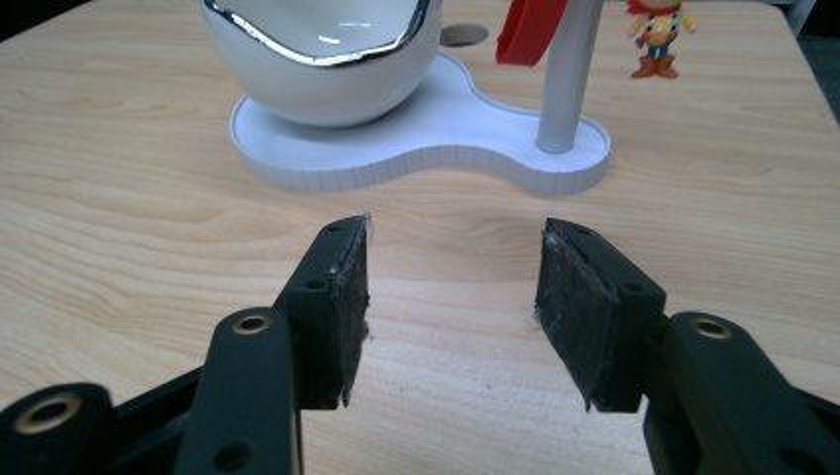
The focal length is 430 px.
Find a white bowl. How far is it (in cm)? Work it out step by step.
Position in the image: (327, 58)
Endpoints: (226, 63), (428, 63)
Size in the image = 428 - 226 = 202 px
Real size ≈ 11.0 cm
Distance = focal length * real size / size in the image = 430 * 11.0 / 202 = 23.4 cm
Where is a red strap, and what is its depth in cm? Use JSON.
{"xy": [514, 48], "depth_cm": 17.7}
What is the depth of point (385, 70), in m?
0.225
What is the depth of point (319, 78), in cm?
21.7
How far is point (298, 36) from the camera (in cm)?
29.1
